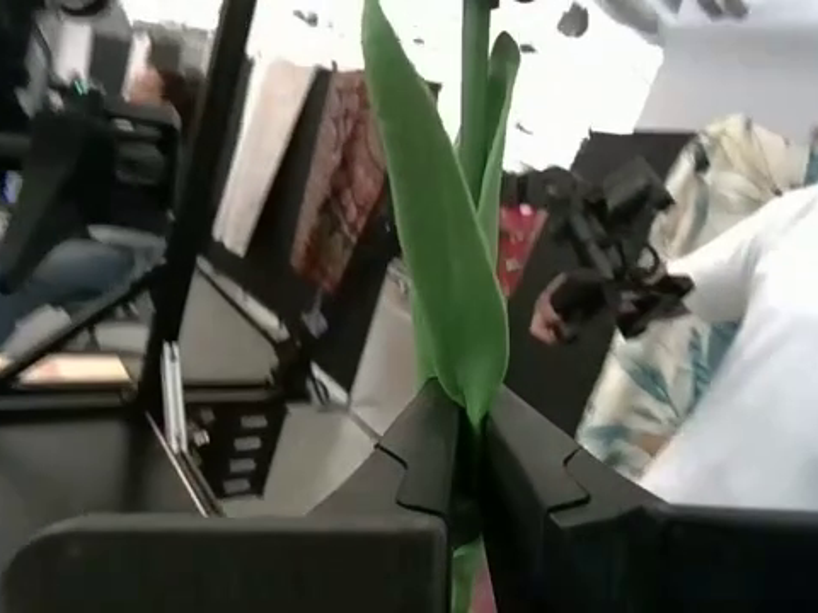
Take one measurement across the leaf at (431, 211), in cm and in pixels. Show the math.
Actual size ≈ 1.3 cm
Edges: (395, 218), (473, 204)
Size in the image = √((473 − 395)² + (218 − 204)²) = 79 px
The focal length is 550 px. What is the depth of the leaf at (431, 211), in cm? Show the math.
Depth = focal length × actual size ÷ size in the image = 550 × 1.3 ÷ 79 = 9.1 cm
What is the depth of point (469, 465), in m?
0.092
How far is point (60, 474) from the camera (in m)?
0.634
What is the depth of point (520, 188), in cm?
76.1
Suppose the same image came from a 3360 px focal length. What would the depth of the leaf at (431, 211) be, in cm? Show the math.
Depth = focal length × actual size ÷ size in the image = 3360 × 1.3 ÷ 79 = 55.3 cm
